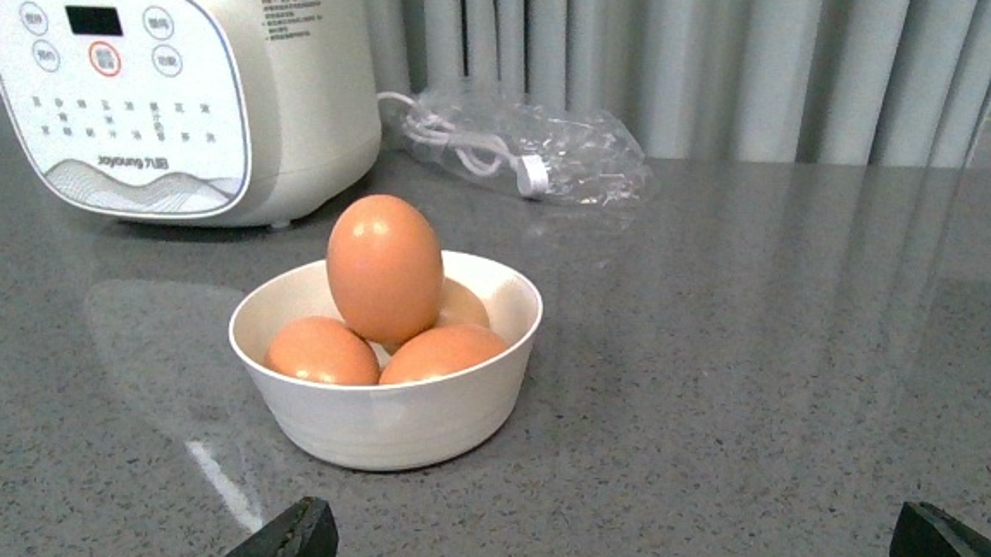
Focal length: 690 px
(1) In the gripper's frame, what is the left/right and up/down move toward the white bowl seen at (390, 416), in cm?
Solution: Shift 6.0 centimetres left and 5.9 centimetres down.
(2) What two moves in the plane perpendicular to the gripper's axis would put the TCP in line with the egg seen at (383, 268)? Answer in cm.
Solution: The gripper should go 6.6 centimetres left and 2.2 centimetres down.
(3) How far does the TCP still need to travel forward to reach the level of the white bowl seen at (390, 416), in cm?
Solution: 11.3 centimetres in the pointing direction.
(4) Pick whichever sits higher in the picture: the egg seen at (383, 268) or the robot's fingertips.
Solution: In the picture, the egg seen at (383, 268) appears higher than the robot's fingertips.
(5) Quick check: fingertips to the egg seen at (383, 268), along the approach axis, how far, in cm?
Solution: That'd be 15.1 centimetres.
